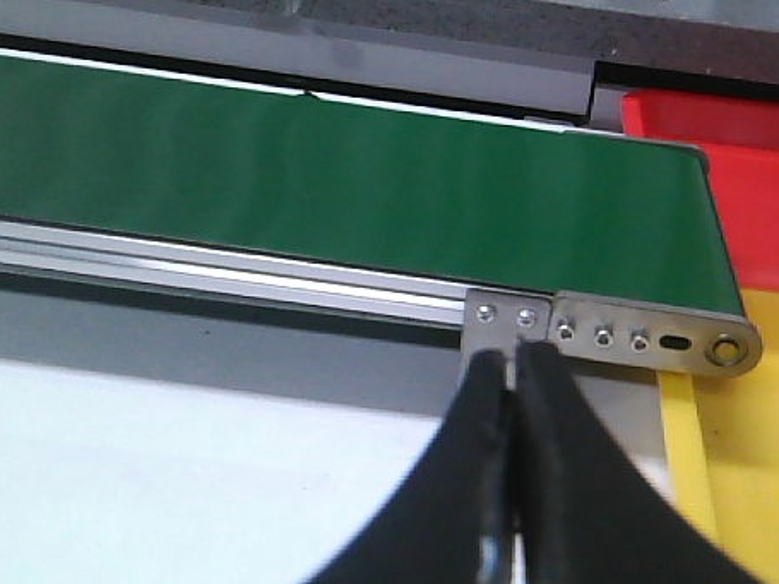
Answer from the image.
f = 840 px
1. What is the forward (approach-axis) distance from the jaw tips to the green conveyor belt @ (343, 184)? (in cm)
25.8 cm
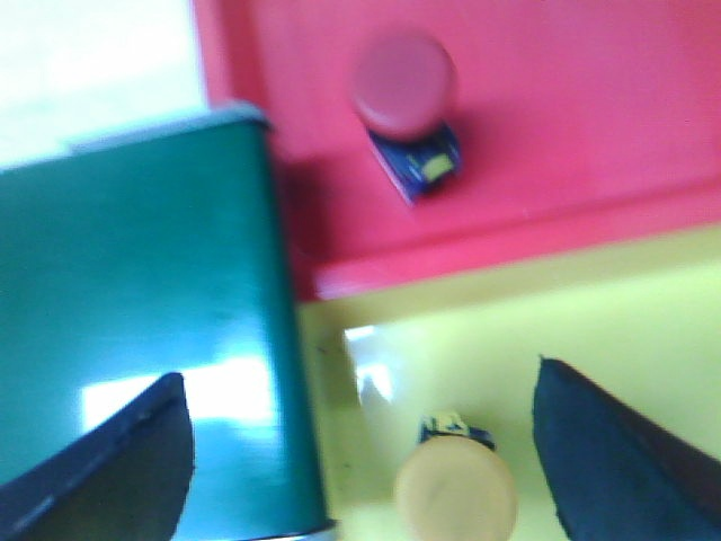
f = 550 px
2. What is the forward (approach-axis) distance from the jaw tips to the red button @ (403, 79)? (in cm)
10.2 cm
